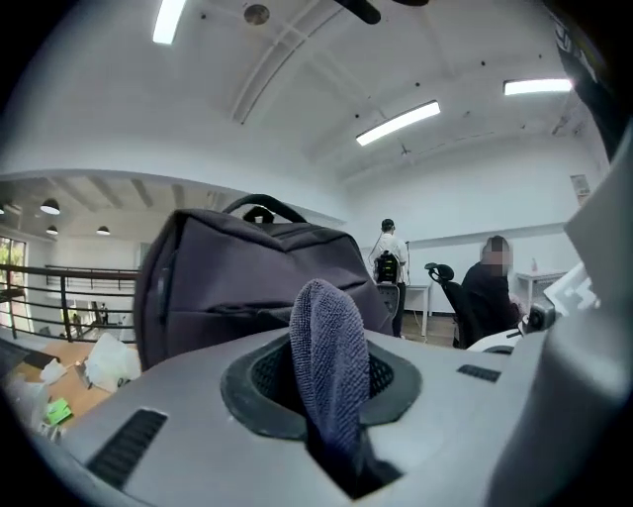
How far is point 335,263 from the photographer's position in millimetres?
219

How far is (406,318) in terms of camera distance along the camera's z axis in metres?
2.55

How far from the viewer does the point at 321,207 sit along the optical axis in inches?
119.65

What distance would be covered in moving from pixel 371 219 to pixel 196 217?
138.53 inches

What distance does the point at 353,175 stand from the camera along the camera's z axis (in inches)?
125.28

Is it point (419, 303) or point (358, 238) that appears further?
point (358, 238)

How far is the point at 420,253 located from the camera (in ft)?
8.63

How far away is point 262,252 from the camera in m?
0.17

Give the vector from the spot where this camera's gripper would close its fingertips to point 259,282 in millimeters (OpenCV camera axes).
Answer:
(-58, -28, 13)

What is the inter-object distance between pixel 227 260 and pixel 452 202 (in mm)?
3388

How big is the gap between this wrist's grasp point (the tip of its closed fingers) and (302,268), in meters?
0.09

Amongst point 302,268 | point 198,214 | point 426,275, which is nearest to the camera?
point 198,214

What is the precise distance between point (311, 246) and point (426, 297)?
234.5 centimetres

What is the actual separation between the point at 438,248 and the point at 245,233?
10.718 ft

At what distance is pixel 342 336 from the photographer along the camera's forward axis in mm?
63

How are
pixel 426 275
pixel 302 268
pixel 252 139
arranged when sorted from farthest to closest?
pixel 426 275
pixel 252 139
pixel 302 268

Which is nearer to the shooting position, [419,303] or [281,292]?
[281,292]

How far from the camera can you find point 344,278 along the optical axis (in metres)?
0.19

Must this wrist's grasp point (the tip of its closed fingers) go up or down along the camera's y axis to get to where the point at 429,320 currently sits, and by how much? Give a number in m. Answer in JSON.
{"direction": "down", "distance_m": 1.186}

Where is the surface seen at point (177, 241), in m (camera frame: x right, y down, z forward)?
(-0.109, -0.009, 0.092)

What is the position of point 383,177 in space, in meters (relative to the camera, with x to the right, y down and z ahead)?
(1.493, -1.719, 3.042)

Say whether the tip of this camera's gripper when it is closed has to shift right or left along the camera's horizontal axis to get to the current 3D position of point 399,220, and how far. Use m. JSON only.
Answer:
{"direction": "right", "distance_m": 1.689}

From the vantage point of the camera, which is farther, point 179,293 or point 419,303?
point 419,303

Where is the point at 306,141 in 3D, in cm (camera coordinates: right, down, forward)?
(-22.4, -220.4, 253.9)

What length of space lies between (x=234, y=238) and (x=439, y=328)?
296.4 centimetres

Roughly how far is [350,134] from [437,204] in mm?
2074

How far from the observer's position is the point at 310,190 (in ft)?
9.28
